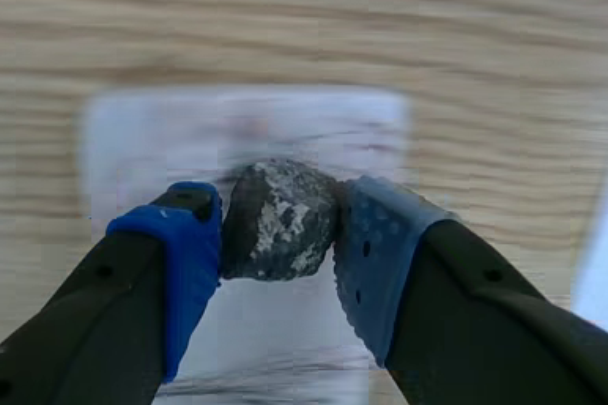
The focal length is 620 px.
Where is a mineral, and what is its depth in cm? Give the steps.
Location: (279, 219)
Edge pixels: (224, 217), (338, 223)
Size in the image = √((338 - 224)² + (223 - 217)²) = 114 px
True size ≈ 2.3 cm
Depth = focal length × true size / size in the image = 620 × 2.3 / 114 = 12.5 cm
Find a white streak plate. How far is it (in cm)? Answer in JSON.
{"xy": [344, 131], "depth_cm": 11.6}
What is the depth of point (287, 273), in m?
0.129
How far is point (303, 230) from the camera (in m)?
0.124
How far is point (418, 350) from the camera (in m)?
0.108
